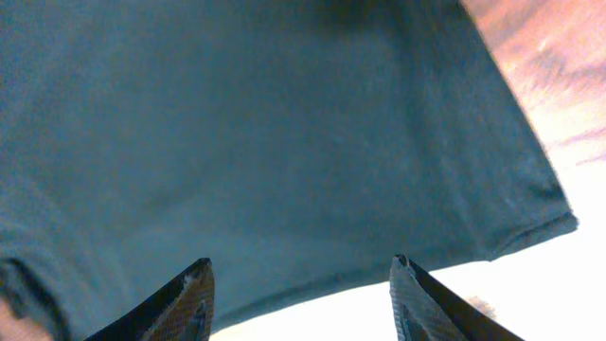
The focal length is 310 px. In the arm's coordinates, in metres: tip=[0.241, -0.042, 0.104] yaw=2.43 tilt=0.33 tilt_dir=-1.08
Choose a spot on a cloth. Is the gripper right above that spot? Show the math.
Cloth: pixel (289, 138)
Spot straight below the gripper: (357, 169)
Error right in the image ~ -0.048 m
Error up in the image ~ 0.017 m
Image right, in the arm's axes = (cos(yaw), sin(yaw)) = (cos(2.43), sin(2.43)) = (-0.757, 0.653)
Image up, in the arm's axes = (-sin(yaw), cos(yaw)) = (-0.653, -0.757)
Move = error right * image right + error up * image up = -0.048 * (-0.757, 0.653) + 0.017 * (-0.653, -0.757) = (0.025, -0.044) m
Goal = tip + move = (0.241, -0.042) + (0.025, -0.044) = (0.266, -0.086) m
Distance to move = sqrt(0.025**2 + (-0.044)**2) = 0.051 m
Lined up (within 0.02 m)? 0.051 >= 0.02, so no
